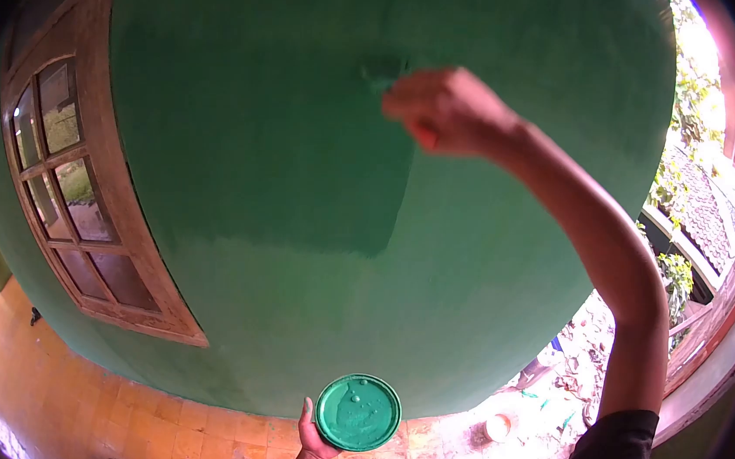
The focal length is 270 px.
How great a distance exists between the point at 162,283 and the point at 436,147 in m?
0.692

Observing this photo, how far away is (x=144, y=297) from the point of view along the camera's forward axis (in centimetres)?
60.8

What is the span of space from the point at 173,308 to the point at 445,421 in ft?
4.964

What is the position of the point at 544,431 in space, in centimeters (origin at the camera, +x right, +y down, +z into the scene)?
(121.2, 130.8, 108.8)

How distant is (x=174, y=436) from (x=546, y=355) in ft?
7.494

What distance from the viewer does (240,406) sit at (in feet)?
3.654

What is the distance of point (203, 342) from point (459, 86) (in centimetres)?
91.9

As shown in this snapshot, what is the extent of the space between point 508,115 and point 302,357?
2.637ft

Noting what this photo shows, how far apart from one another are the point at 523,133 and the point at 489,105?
0.042 metres

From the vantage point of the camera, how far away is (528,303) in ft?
2.062

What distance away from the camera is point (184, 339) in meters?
0.678

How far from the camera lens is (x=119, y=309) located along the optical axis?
61.4 cm

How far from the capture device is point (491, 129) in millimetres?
215

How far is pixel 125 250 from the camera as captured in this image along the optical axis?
47.2 cm

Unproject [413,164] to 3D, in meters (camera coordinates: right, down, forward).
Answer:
(0.073, -0.101, 0.406)

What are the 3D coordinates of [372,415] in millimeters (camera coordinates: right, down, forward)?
(16, 380, 452)

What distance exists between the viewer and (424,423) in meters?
1.230

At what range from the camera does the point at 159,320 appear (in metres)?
0.633
